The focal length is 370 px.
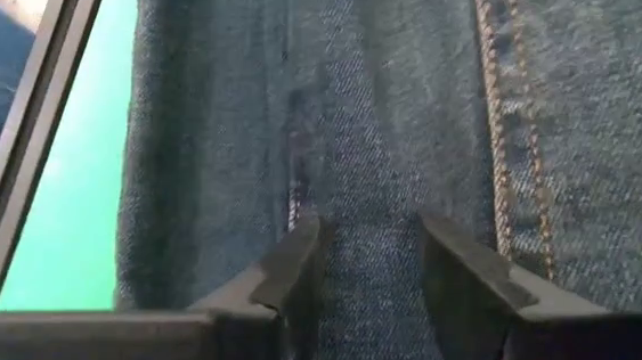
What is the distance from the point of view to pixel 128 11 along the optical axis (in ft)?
0.556

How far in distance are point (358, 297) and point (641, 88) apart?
10.0 cm

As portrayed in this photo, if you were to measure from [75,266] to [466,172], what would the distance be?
170 millimetres

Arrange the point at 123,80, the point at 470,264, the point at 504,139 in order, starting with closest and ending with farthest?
1. the point at 470,264
2. the point at 504,139
3. the point at 123,80

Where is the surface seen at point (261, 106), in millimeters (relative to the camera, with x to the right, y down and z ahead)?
(-20, -26, 129)

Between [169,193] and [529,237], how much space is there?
11.4 cm

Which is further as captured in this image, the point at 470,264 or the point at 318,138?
the point at 318,138

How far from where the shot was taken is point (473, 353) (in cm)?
7.3

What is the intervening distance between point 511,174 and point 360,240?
4.7 centimetres

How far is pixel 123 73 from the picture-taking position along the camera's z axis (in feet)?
0.555

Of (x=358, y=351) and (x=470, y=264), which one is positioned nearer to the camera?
(x=470, y=264)

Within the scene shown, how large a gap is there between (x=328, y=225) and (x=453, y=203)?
3.8 centimetres

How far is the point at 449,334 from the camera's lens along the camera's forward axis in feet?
0.282

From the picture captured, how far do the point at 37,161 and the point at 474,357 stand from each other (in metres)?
0.192

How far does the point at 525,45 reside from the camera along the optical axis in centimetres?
10.8

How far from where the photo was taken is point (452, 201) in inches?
4.16

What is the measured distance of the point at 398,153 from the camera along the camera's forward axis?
0.113m

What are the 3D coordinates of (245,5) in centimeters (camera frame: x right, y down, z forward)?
(-2.8, -6.5, 13.7)

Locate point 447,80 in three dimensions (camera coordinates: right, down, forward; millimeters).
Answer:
(40, -31, 114)

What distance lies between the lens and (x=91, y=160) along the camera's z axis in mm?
170

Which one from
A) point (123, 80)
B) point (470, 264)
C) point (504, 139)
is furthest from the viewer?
point (123, 80)

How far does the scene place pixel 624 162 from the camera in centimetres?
9.6
